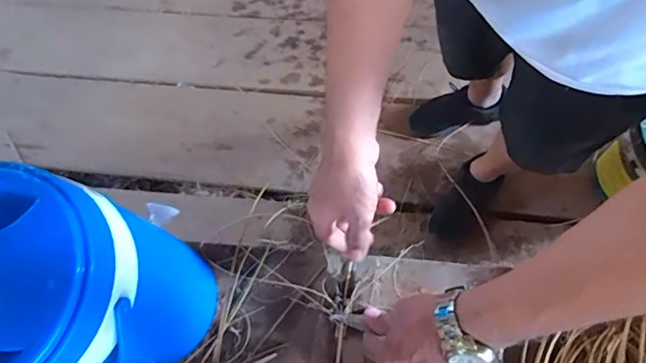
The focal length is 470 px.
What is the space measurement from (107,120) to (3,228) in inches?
48.78

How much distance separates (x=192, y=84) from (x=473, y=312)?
4.140 ft

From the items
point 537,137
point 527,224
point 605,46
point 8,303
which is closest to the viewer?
point 8,303

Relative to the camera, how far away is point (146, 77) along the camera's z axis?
1.492 meters

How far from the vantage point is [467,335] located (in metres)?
0.380

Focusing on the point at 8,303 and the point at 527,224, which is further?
the point at 527,224

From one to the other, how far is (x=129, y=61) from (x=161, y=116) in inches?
9.44

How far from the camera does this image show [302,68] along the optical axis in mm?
1401

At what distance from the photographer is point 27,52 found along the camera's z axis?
1580mm

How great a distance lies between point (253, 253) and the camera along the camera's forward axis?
1.881 ft

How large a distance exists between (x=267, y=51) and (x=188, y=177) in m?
0.442

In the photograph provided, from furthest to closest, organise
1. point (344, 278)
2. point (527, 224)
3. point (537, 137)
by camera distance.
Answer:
point (527, 224)
point (537, 137)
point (344, 278)

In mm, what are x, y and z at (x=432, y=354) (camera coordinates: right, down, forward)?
(99, 156, 417)

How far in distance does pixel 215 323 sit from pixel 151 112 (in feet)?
3.377

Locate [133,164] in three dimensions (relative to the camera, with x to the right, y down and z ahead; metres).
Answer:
(-0.538, -0.049, 1.398)

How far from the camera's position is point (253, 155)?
1364 millimetres

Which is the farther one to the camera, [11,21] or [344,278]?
[11,21]

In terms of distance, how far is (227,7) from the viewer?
1.516 m

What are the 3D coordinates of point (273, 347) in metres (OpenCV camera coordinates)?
(-0.054, 0.189, 0.543)

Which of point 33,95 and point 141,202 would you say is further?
point 33,95

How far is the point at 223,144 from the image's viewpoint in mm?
1372

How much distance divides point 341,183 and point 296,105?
96.8 centimetres

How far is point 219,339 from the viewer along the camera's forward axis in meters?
0.545
